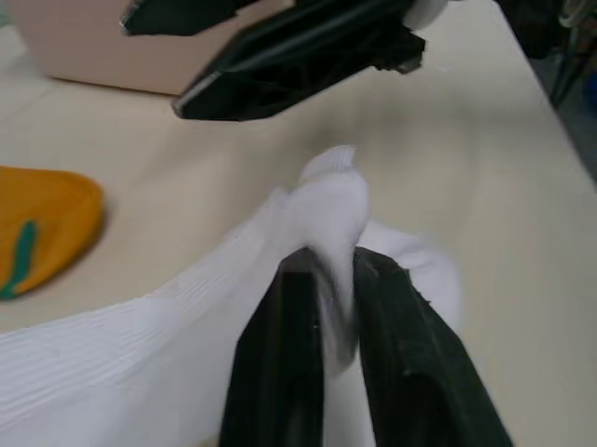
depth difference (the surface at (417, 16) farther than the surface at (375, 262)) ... 4 centimetres.
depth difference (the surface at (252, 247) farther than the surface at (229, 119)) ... 6 centimetres.
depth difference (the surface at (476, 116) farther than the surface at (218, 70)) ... 16 centimetres.
